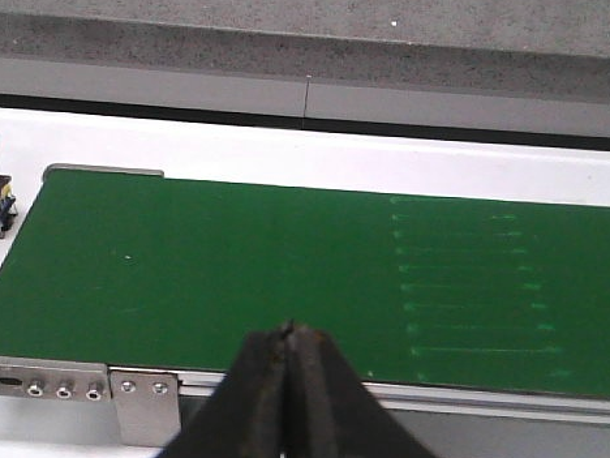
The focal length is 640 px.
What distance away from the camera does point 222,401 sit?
8.6 centimetres

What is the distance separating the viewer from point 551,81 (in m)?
0.554

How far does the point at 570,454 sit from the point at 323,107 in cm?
34.7

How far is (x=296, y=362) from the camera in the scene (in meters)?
0.100

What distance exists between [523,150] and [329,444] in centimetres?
56.6

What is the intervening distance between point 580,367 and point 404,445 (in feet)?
0.963

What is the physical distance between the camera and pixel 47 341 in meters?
0.320

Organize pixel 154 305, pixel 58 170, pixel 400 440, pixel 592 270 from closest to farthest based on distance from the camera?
pixel 400 440
pixel 154 305
pixel 592 270
pixel 58 170

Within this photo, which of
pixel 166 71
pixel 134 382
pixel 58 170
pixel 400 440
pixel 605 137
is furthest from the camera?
pixel 605 137

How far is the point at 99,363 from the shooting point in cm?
31.3

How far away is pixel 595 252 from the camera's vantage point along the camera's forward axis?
1.311ft

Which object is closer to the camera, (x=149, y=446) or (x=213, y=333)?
(x=213, y=333)

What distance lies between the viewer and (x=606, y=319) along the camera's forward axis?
361mm

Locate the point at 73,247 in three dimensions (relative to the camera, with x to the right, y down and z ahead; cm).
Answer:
(-13.5, 1.1, 36.9)

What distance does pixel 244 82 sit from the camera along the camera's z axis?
566 mm

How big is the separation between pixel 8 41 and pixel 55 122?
76mm

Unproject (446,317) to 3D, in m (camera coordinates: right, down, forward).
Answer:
(0.077, 0.048, 0.352)

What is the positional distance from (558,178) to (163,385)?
1.324 ft

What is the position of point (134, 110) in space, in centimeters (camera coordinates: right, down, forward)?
(-15.8, -11.0, 59.1)

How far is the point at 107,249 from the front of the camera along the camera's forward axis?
0.369 metres

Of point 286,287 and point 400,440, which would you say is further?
point 286,287

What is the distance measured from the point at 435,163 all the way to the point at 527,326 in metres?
0.246

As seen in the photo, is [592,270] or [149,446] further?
[592,270]
